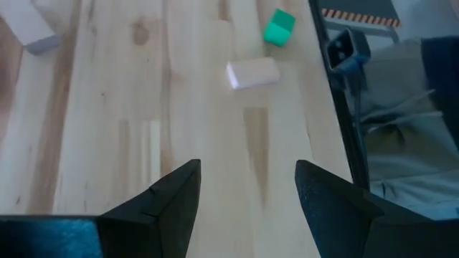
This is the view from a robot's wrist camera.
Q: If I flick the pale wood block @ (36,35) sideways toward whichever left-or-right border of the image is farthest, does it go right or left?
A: Right
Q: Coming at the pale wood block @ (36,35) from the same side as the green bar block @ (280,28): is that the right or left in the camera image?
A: Right
